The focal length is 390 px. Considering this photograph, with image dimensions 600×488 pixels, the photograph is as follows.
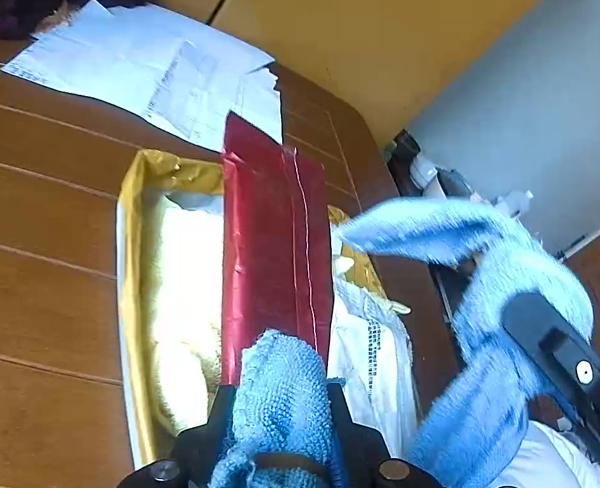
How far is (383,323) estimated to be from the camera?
0.190 meters

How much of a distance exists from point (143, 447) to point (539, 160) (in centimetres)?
189.2

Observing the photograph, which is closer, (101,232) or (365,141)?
(101,232)

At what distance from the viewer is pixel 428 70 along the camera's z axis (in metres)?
0.660

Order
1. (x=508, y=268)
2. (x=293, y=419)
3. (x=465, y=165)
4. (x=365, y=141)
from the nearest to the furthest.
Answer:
(x=293, y=419) < (x=508, y=268) < (x=365, y=141) < (x=465, y=165)

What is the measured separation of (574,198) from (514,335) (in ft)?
7.081

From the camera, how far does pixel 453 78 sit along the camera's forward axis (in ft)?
2.217

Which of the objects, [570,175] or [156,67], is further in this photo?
[570,175]

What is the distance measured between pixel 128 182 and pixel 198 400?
4.75 inches

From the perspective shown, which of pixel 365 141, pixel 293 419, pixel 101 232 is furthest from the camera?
pixel 365 141

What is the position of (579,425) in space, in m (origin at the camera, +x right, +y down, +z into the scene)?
(0.091, 0.053, 0.091)

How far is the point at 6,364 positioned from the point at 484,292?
21.3 cm

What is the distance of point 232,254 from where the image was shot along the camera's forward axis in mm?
180

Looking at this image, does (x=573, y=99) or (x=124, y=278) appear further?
(x=573, y=99)

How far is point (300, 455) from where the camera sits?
7.7 centimetres

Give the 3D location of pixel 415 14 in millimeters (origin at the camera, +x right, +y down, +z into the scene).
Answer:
(198, -393, 563)

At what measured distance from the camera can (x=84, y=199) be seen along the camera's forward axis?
0.229 meters

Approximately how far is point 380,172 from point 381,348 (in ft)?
1.357

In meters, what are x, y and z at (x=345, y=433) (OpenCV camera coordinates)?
(0.011, 0.044, 0.083)

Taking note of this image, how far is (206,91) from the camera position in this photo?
0.406 meters

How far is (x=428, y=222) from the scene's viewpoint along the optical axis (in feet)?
0.540

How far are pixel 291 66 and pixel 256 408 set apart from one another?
63.5cm

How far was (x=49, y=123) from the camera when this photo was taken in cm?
24.7
